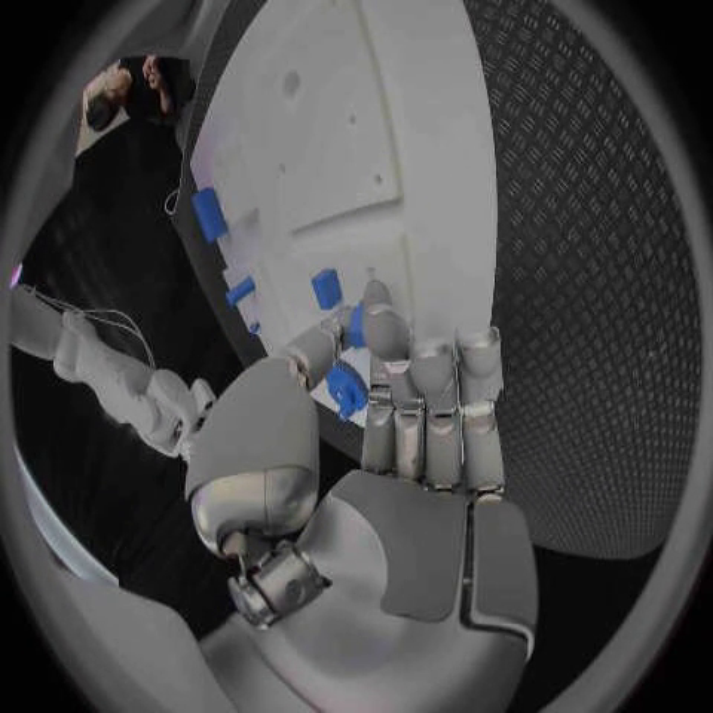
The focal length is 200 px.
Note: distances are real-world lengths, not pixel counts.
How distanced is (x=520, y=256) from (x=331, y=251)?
12.5cm

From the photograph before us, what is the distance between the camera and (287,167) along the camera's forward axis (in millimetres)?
123

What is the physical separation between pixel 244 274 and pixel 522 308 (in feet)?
1.04

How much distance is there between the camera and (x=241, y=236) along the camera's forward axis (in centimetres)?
22.6

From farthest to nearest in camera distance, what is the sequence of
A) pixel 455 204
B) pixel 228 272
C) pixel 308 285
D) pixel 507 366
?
pixel 228 272, pixel 308 285, pixel 507 366, pixel 455 204

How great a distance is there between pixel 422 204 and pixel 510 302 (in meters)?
0.07

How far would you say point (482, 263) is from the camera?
97 millimetres

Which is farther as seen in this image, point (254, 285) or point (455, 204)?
point (254, 285)

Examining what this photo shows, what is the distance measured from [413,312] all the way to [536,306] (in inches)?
3.20

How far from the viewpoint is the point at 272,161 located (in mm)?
127

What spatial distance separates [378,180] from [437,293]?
67 millimetres

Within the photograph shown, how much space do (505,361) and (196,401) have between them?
1.355 ft

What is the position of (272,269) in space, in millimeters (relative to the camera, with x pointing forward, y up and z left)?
(212, 82, 100)

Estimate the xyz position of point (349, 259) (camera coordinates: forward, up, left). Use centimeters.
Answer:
(13.6, 5.6, 0.7)

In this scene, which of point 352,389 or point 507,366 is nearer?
point 507,366

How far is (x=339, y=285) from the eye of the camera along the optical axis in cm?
15.4

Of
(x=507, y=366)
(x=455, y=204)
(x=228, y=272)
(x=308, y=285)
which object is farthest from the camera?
(x=228, y=272)

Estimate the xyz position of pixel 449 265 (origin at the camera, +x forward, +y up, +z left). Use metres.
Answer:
(0.109, 0.045, -0.054)

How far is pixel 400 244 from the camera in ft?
0.36

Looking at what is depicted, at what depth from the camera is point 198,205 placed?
193 mm

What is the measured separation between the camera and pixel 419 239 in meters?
0.11

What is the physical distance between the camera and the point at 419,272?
0.402 feet

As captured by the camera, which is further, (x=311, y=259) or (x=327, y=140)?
(x=311, y=259)
